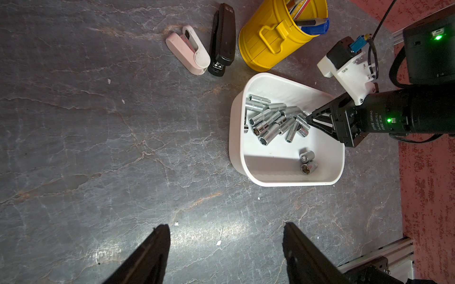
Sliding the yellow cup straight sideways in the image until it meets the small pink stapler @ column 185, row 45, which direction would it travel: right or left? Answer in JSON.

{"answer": "left"}

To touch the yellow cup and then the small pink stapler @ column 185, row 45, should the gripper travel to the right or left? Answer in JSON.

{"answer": "left"}

